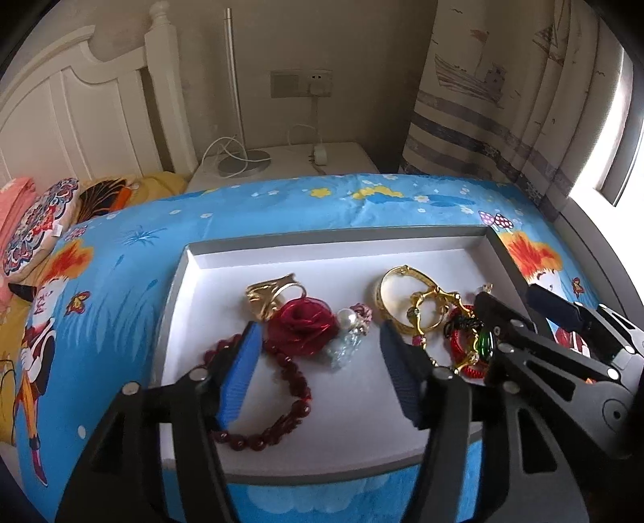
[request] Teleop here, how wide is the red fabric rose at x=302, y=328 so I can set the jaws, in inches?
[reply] 1.6 inches
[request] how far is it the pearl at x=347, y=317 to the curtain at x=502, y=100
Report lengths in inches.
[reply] 22.5 inches
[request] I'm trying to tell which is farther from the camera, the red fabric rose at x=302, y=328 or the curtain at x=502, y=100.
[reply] The curtain
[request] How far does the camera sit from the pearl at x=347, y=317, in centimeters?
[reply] 15.1 centimeters
